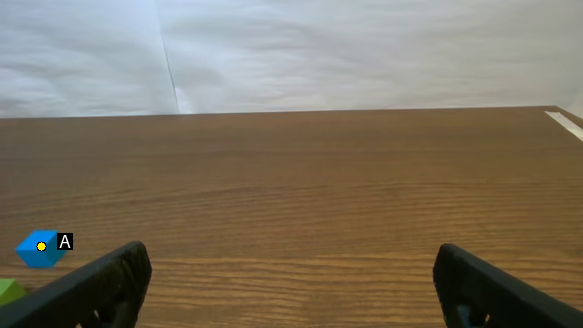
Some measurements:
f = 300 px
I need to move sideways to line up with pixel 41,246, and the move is 10.0 inches left.
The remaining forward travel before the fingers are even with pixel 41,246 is 5.8 inches.
